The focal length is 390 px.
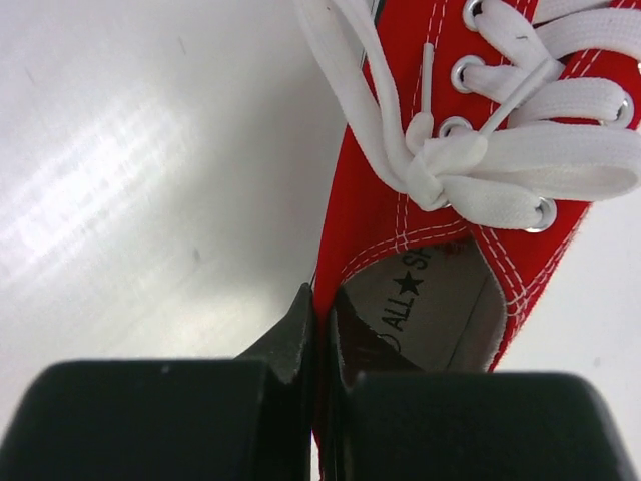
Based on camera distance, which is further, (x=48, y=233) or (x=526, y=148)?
(x=48, y=233)

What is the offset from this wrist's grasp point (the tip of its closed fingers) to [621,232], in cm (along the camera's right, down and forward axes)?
(15.7, -2.4, 5.5)

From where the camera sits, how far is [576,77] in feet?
0.365

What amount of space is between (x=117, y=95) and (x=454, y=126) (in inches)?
4.14

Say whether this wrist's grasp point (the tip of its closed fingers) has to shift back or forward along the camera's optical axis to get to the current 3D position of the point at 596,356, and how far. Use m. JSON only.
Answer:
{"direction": "forward", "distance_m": 0.083}

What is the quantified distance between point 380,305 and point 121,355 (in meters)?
0.100

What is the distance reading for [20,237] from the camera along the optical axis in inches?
4.96

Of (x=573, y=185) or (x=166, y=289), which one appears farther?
(x=166, y=289)

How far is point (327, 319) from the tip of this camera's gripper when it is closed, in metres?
0.042

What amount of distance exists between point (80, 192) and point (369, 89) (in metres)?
0.098

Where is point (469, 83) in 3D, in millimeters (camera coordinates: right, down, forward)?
(44, -49, 120)

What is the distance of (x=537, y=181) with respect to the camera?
106mm

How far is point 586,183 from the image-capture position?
103mm

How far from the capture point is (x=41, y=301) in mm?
134

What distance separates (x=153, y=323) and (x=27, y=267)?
0.148 ft

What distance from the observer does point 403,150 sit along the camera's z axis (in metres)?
0.114

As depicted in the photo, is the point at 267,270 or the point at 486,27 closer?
the point at 486,27

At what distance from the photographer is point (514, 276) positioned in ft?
0.387

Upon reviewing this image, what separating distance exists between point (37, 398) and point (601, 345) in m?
0.277

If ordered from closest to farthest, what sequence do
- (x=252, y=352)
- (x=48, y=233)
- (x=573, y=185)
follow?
1. (x=252, y=352)
2. (x=573, y=185)
3. (x=48, y=233)

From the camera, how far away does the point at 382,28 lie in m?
0.124

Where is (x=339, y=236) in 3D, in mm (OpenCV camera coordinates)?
(4, -2, 122)

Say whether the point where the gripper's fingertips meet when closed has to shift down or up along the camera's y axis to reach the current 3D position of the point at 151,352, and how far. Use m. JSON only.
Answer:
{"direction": "down", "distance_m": 0.024}

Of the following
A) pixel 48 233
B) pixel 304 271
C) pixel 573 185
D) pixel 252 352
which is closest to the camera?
pixel 252 352

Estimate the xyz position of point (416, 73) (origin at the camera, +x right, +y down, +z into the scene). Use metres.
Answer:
(0.029, -0.054, 0.125)

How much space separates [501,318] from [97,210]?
0.137 metres

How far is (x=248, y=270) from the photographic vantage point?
152 mm
